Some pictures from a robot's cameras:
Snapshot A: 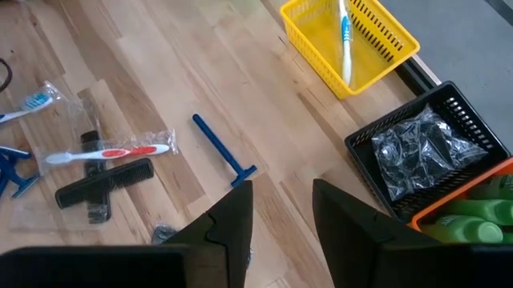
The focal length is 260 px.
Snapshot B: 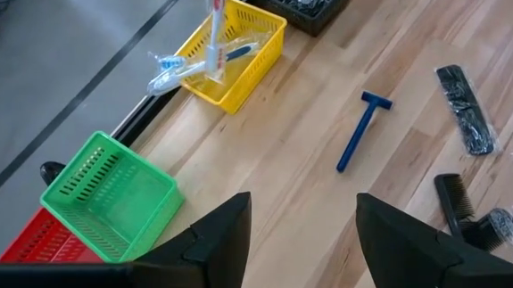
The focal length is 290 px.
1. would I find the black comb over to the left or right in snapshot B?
right
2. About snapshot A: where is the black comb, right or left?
left
